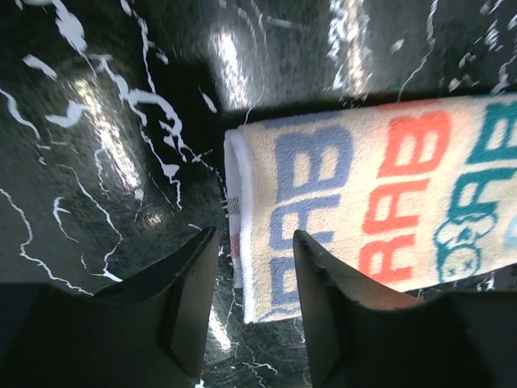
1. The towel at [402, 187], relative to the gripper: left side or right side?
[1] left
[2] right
2
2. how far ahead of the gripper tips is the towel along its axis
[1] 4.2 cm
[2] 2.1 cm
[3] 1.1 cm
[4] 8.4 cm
1
